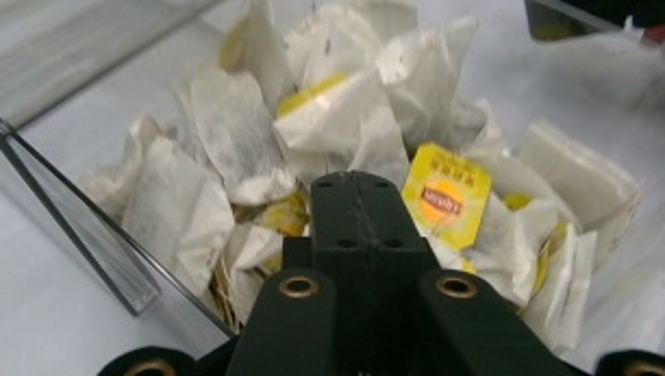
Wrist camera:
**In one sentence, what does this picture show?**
A black robotic gripper is held over a heap of white tea bags with yellow tags, surrounded by clear plastic walls on a pale surface.

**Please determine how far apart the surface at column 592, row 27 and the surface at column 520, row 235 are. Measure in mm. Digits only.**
124

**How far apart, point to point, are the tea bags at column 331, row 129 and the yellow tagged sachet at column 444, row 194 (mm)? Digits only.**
44

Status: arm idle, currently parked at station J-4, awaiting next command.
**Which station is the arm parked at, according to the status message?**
J-4

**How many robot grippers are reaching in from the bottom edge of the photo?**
One gripper

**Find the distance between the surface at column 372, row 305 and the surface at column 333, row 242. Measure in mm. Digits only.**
13

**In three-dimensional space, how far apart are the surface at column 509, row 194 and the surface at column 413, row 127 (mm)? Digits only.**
40

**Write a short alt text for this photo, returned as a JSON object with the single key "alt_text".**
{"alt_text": "A black gripper in front of a pile of tea bags with yellow tags in a clear container"}

